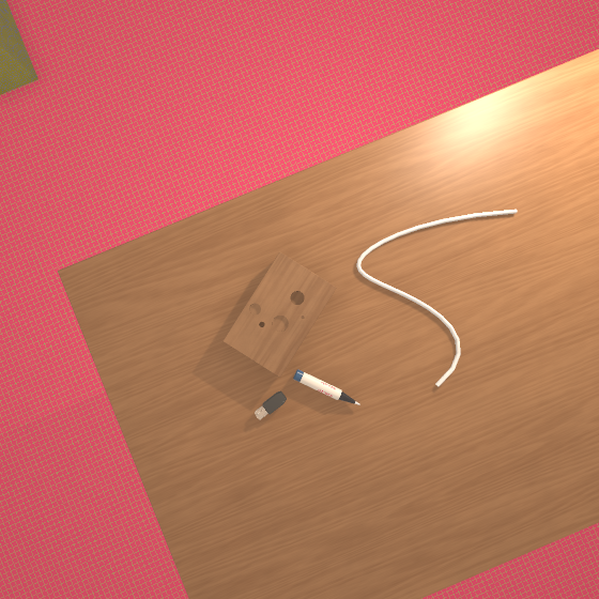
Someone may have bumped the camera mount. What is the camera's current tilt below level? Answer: Approx. 89°
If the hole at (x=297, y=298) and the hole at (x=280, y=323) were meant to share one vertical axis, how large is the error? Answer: Approx. 0.04 meters
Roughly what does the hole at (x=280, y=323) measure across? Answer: Approx. 0.02 meters
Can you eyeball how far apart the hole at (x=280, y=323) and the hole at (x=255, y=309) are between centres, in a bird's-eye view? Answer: Approx. 0.04 meters
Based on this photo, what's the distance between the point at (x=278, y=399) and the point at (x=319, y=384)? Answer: Approx. 0.06 meters
